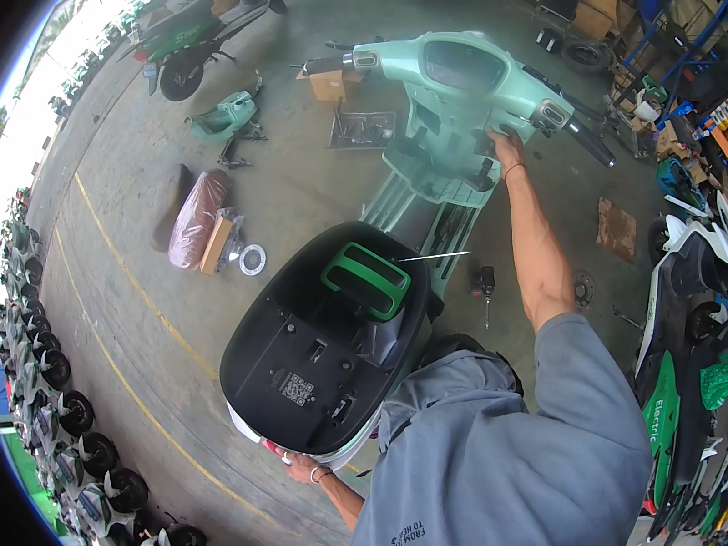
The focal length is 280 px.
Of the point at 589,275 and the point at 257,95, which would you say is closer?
the point at 589,275

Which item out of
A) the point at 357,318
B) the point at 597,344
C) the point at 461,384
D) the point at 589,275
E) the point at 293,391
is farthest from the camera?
the point at 589,275

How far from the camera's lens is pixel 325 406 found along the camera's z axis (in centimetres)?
38.9

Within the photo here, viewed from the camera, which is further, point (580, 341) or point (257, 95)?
point (257, 95)

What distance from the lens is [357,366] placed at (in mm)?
441

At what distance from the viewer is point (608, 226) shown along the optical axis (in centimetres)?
128.7

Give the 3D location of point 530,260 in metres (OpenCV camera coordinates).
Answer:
(0.248, -0.019, 0.366)

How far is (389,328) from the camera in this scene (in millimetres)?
575

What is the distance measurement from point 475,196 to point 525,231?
17.10 inches

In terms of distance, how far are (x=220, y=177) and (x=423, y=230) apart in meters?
1.324

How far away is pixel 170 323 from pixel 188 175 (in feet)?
3.321

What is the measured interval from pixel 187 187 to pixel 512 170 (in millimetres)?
1925

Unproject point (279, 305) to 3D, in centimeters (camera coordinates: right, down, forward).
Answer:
(-14.8, 5.6, 47.7)

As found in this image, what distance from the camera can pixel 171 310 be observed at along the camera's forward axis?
151.6 cm

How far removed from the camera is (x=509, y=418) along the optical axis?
243 mm

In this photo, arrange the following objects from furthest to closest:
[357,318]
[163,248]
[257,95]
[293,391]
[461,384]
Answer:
[257,95]
[163,248]
[357,318]
[461,384]
[293,391]

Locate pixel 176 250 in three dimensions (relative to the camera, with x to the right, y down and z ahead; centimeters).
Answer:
(-116.7, -13.3, 145.7)

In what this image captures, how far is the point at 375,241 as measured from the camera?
0.666m

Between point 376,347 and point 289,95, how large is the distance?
1871 millimetres

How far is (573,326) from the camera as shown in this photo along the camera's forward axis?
24.1cm

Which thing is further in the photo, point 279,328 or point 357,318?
point 357,318

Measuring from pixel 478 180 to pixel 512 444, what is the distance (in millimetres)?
812

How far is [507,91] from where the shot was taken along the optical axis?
0.364 m
